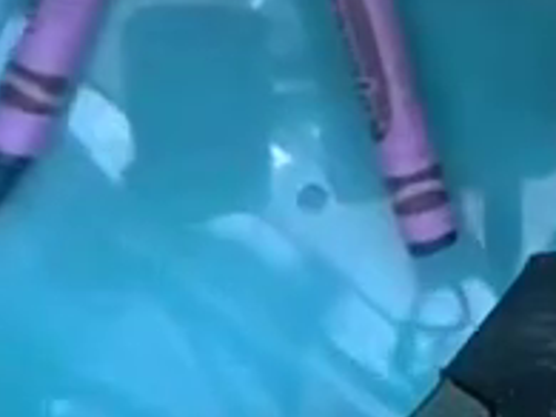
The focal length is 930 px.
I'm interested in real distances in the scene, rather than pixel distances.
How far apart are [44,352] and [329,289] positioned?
0.05m

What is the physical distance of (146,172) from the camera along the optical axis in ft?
0.50

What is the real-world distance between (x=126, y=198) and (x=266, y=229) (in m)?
0.02

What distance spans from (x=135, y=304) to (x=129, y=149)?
0.03m

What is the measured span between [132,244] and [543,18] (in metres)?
0.07

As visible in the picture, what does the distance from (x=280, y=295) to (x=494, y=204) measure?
0.124 ft

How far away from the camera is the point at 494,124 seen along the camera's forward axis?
142 millimetres

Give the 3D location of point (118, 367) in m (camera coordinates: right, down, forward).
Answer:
(-0.024, 0.025, 0.163)

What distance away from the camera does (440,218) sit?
142mm

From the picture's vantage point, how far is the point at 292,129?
0.15m

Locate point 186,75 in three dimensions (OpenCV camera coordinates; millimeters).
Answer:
(-13, -20, 146)

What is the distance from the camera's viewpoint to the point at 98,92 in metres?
0.15

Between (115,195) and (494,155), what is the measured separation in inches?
2.32

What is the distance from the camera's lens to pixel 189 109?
0.15 metres

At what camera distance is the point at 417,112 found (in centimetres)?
13.9

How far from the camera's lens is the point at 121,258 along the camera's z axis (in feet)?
0.52

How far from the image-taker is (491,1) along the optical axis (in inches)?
5.36

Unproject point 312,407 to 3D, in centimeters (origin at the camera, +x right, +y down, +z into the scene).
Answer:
(0.6, 3.3, 16.1)
